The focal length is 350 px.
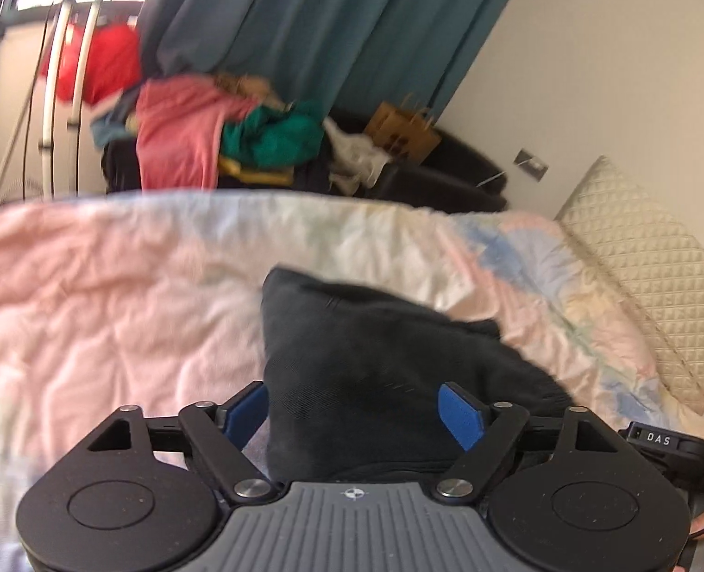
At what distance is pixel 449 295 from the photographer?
0.56 meters

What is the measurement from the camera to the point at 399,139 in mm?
1547

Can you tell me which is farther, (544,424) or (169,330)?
(169,330)

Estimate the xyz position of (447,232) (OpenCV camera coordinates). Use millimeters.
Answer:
(212, -120, 753)

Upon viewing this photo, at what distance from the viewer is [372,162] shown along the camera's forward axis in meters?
1.27

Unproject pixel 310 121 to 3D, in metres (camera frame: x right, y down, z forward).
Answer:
(-0.144, -0.567, 1.106)

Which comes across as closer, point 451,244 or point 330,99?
point 451,244

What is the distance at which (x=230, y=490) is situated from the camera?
0.06m

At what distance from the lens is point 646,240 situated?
903 mm

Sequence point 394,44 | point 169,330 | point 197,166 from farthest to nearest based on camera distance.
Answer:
1. point 394,44
2. point 197,166
3. point 169,330

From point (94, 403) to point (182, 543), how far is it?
272mm

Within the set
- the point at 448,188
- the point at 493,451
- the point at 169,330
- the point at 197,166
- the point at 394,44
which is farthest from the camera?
the point at 394,44

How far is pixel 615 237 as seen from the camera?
1.01 m

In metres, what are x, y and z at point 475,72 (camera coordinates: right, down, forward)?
(0.708, -1.243, 1.660)

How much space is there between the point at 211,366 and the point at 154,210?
248 mm

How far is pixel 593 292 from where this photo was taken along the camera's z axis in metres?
0.73

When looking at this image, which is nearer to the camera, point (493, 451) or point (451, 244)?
point (493, 451)

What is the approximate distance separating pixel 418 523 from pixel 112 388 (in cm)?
29.7

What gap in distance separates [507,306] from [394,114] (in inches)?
47.20

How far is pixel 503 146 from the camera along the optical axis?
5.108 ft

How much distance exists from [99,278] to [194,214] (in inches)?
6.63

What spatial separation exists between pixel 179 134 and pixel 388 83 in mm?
1233

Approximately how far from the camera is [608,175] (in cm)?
102.6
